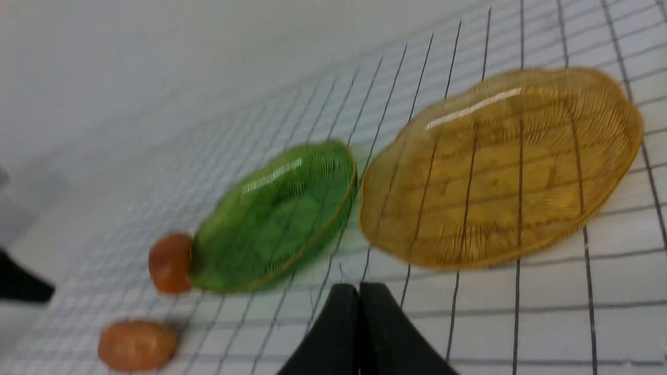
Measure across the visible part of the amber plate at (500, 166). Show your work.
Actual size ≈ 23.4 cm
Edge pixels: (365, 237), (634, 104)
Apparent size = √((634 − 365)² + (237 − 104)²) = 300 px
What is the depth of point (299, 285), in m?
0.484
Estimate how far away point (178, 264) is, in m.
0.578
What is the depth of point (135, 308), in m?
0.636
